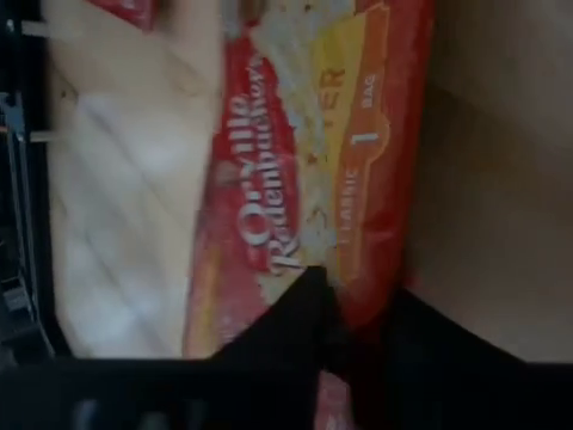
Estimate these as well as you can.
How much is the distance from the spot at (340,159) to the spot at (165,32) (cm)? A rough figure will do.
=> About 16 centimetres, straight-line.
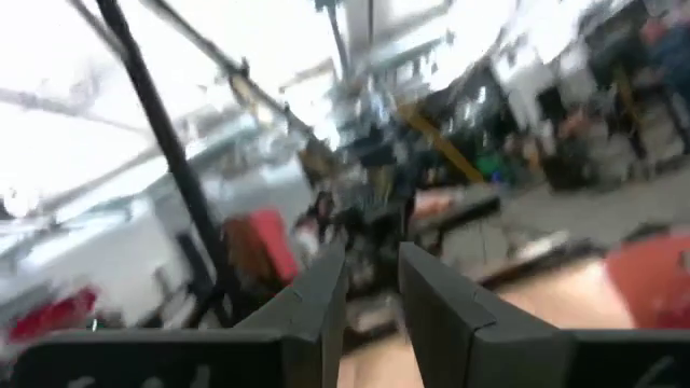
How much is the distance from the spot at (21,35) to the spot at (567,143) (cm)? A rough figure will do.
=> About 518 centimetres, straight-line.
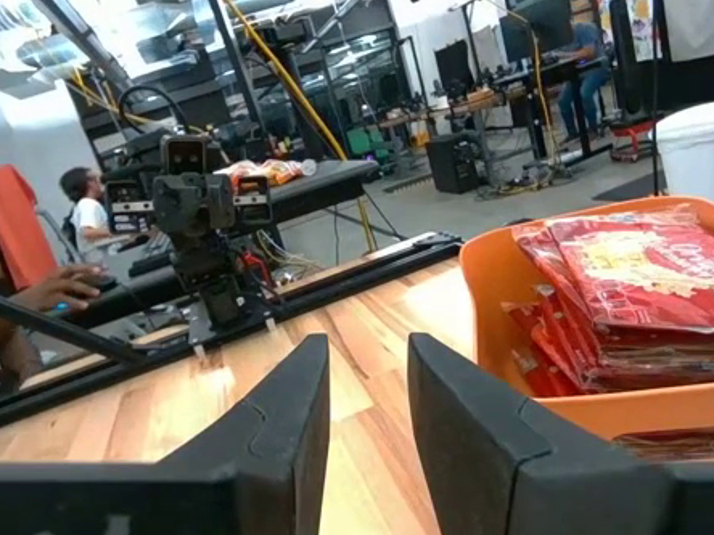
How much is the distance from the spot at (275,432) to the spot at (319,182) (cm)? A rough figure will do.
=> About 102 centimetres, straight-line.
